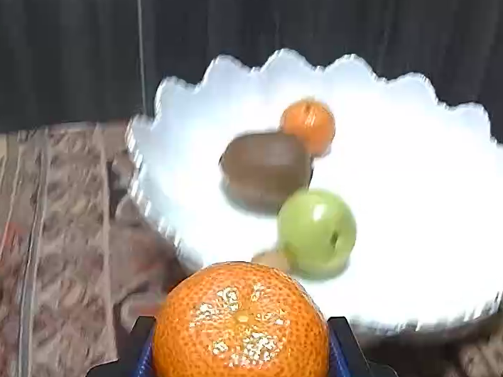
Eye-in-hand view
### If the green apple stays put and the orange at column 239, row 343 is nudged so they separate, which way is the orange at column 239, row 343 nudged, left or right, as the camera sees it?
left

### Cutting a taut straight cable from the camera to each object, which object, the green apple or the orange at column 239, row 343, gets the shorter cable?
the orange

### For someone facing the lens head-on, which arm, right or left, would have to reach across their body to touch the white scalloped bowl at column 452, row 222?
right

### Suppose the image is rotated so its left edge becomes the top edge. Would the green apple be above or below the orange at column 239, row 343?
below

### Trimming the image from the bottom edge upward, which of the orange at column 239, row 343 or the green apple stays visible longer?
the green apple

